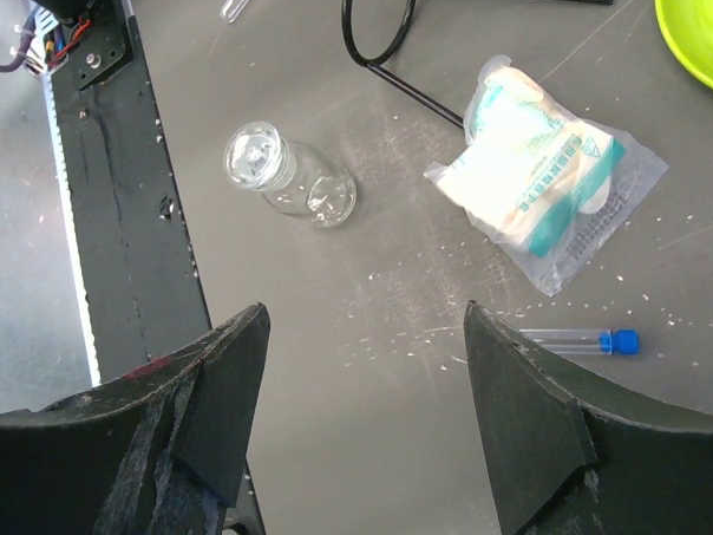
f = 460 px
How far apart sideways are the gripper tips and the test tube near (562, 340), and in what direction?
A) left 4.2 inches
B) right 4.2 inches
B
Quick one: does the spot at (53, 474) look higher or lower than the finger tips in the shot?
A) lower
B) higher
A
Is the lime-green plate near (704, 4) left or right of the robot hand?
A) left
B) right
B
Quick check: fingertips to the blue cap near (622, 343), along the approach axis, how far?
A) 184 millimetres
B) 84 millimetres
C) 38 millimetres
C
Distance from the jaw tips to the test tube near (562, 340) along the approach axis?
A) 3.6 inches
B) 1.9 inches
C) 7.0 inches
B
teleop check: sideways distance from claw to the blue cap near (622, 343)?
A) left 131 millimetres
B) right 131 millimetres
B
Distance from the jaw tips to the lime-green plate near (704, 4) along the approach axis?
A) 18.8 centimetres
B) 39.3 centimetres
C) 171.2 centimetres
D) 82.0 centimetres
A
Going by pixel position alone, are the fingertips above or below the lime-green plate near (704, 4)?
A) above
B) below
B
